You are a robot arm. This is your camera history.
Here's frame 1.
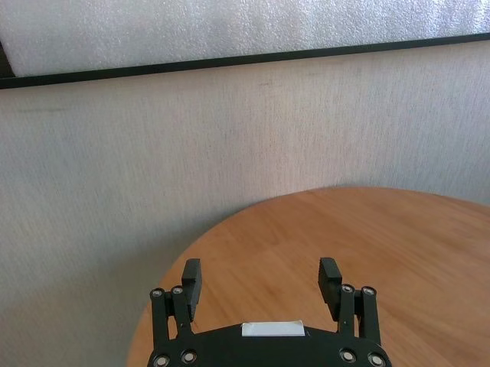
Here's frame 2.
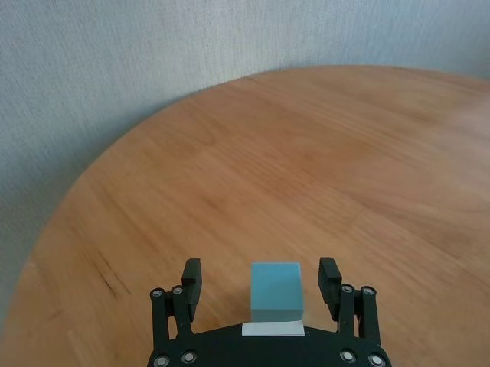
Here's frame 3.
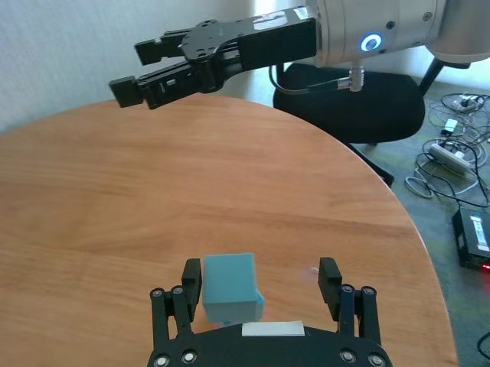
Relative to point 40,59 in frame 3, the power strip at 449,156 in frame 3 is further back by 35 inches.
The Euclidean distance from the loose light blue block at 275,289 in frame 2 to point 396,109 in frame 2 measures 12 inches.
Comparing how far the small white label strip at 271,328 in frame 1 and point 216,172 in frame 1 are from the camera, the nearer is the small white label strip at 271,328 in frame 1.
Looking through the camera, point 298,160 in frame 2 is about 12 inches away.
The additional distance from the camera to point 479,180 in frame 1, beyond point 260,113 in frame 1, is 8 inches.
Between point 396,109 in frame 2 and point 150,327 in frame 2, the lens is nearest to point 150,327 in frame 2.
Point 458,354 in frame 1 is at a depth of 11 inches.
